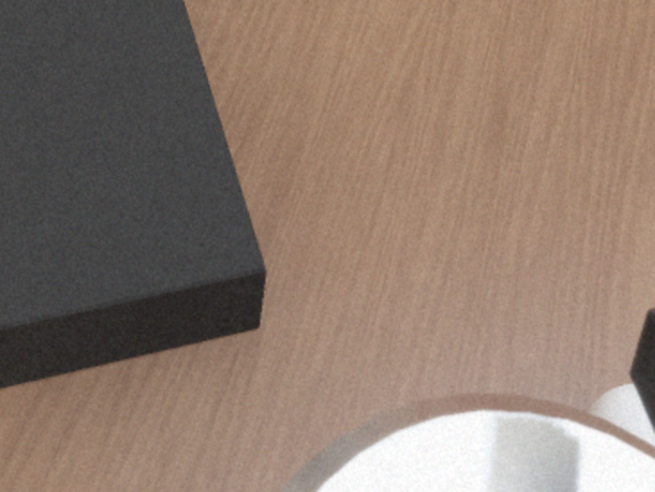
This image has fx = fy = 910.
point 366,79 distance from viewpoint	29 cm
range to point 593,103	29 cm
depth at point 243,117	27 cm
